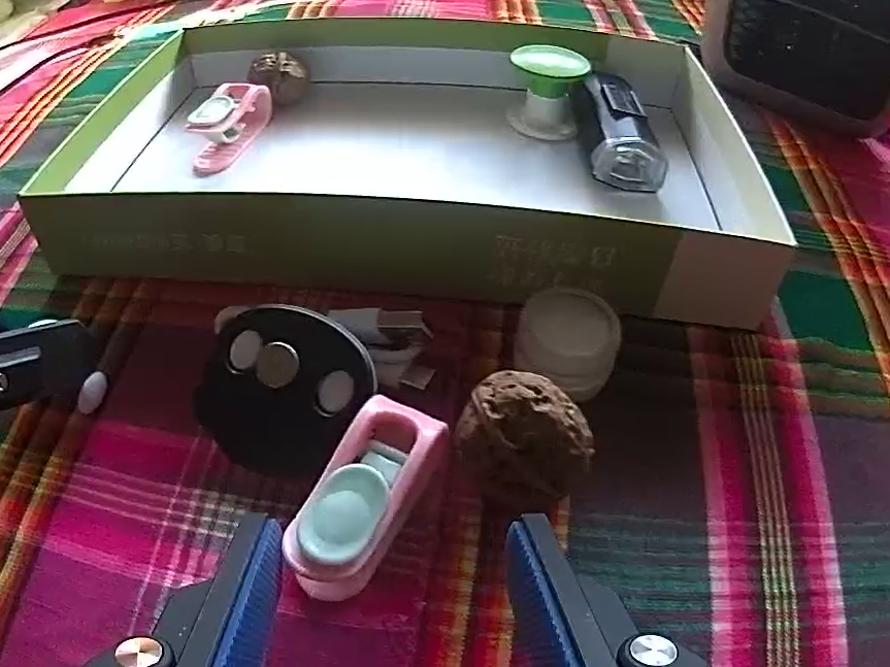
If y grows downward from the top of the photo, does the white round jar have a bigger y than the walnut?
no
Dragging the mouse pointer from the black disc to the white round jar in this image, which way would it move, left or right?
right
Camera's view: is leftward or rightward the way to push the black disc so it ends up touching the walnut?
rightward
